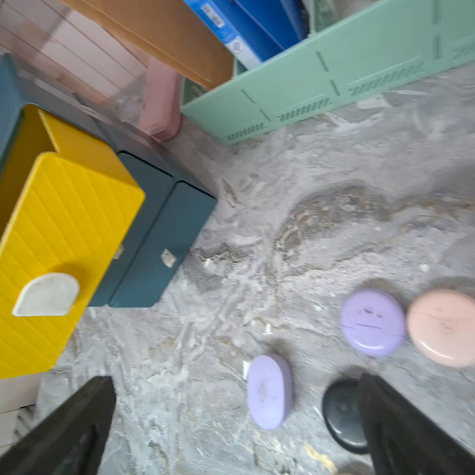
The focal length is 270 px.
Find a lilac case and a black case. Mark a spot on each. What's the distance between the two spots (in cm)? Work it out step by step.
Lilac case: pixel (271, 391), depth ≈ 24.5 cm
Black case: pixel (343, 415), depth ≈ 21.1 cm
Offset across the image ≈ 5.3 cm
Depth offset = 24.5 - 21.1 = 3.4 cm
Straight-line distance = √(offset across the image² + depth offset²) = √(5.3² + 3.4²) = 6.3 cm
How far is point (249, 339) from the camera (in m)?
0.299
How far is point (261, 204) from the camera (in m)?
0.325
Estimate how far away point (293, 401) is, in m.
0.257
